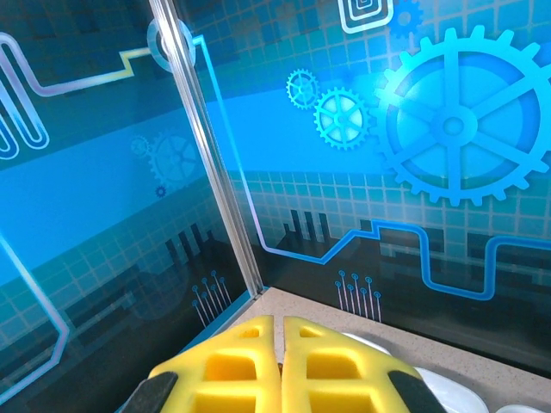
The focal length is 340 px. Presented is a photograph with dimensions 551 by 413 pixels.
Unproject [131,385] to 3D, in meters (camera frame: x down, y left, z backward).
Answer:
(0.435, 0.362, -0.830)

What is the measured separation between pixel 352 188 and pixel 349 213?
67mm

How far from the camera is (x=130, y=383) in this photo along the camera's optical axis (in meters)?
0.827

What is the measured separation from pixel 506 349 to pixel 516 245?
24.6cm

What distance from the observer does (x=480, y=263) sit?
0.619 meters

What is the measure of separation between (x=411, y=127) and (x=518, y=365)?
0.522 metres

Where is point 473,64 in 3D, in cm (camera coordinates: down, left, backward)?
(-21.3, -28.8, -48.7)

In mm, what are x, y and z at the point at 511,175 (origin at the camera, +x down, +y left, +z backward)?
(-53, -369, -523)

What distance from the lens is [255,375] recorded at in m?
0.071

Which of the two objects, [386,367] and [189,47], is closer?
[386,367]

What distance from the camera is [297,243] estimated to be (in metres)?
0.915

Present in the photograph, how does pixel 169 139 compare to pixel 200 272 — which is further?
pixel 200 272

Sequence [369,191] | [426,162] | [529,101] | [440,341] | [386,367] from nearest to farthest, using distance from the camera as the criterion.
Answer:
[386,367] → [529,101] → [426,162] → [369,191] → [440,341]

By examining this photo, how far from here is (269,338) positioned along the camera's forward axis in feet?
0.259

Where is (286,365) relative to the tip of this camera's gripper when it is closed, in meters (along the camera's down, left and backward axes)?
(-0.004, 0.000, 0.027)

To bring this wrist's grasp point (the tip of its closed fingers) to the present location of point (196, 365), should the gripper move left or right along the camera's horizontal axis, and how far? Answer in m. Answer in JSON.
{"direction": "left", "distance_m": 0.017}

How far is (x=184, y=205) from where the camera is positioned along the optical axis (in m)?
0.898

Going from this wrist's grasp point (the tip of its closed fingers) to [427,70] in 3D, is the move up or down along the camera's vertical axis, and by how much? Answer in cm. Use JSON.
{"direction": "up", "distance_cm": 25.4}

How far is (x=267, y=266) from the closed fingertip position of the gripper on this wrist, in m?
0.972

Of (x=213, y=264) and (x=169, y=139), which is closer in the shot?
(x=169, y=139)

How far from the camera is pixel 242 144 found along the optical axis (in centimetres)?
86.9

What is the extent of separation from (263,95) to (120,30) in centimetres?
34.0

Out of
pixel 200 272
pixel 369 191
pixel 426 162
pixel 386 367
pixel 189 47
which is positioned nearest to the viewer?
pixel 386 367

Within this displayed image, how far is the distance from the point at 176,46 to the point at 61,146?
1.170 feet

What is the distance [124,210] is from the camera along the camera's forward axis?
2.543 feet

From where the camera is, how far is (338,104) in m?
0.650

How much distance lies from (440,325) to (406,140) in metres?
0.425
